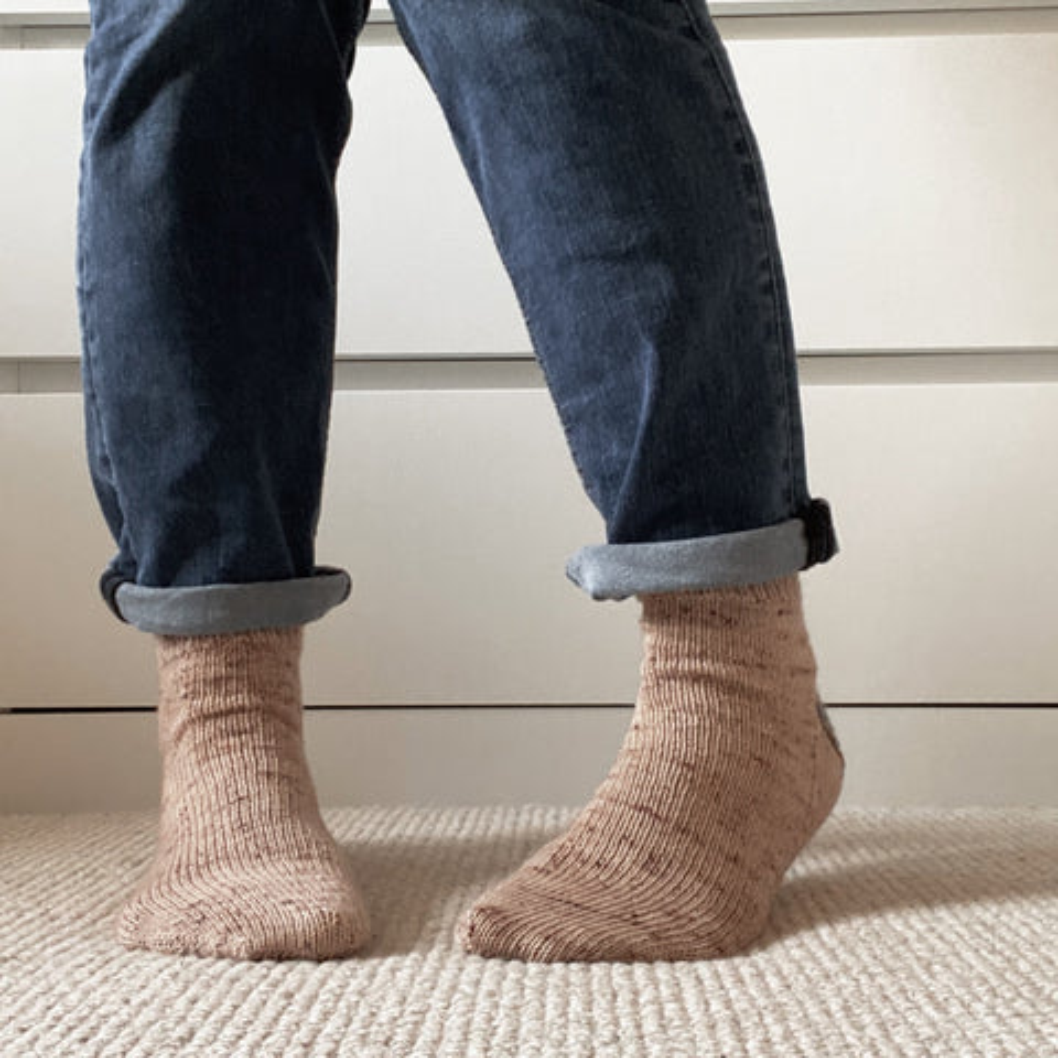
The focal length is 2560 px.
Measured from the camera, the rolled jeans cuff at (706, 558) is 4 feet away.
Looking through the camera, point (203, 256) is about 5 feet away.
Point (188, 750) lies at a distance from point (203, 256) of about 1 foot.
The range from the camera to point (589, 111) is 4 feet.
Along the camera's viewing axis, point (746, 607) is 4 feet out.
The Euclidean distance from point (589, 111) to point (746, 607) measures 1 foot.
